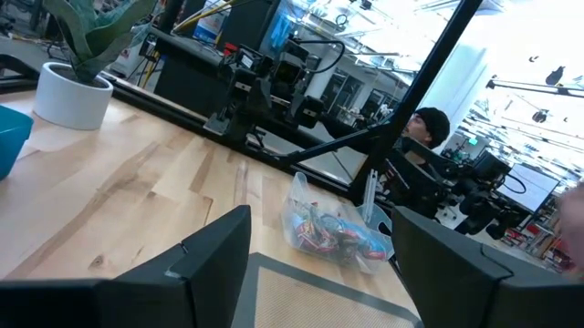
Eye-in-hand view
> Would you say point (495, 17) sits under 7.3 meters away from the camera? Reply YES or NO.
YES.
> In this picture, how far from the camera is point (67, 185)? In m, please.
0.334
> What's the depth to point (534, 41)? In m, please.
3.715
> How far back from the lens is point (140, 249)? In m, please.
0.301
